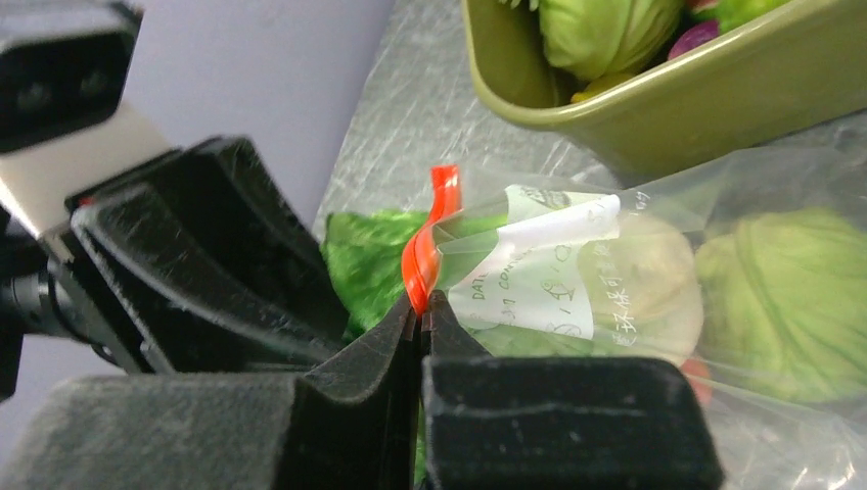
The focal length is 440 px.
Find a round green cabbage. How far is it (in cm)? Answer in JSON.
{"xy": [606, 35], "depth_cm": 30.0}
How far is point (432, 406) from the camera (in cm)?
3.3
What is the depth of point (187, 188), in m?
0.161
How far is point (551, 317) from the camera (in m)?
0.172
